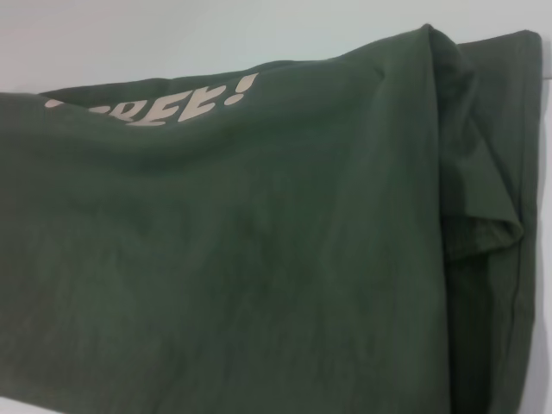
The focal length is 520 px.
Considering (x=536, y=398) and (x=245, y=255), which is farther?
(x=245, y=255)

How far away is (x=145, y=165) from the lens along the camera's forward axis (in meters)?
0.344

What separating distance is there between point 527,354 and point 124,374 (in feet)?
0.630

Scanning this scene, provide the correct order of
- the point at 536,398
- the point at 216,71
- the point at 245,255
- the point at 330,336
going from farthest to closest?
the point at 216,71, the point at 245,255, the point at 330,336, the point at 536,398

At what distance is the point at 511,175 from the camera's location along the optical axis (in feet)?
0.858

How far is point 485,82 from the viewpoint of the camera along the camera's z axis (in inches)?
11.67

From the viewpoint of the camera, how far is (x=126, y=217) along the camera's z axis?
13.17 inches

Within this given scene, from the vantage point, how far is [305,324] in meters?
0.252

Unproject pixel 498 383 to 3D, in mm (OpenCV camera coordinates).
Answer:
(89, 71, 216)

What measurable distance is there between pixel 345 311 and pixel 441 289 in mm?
45

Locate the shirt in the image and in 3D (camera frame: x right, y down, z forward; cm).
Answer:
[260, 260], at (-1.1, 2.7, 28.0)

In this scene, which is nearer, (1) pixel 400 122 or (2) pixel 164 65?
(1) pixel 400 122

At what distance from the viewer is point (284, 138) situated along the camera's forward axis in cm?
29.9

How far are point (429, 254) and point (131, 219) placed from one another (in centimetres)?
18.7

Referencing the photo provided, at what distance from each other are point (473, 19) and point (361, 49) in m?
0.105

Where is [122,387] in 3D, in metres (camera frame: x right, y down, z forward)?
(-0.081, 0.091, 0.269)

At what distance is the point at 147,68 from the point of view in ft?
1.488

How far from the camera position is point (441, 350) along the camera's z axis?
0.728ft
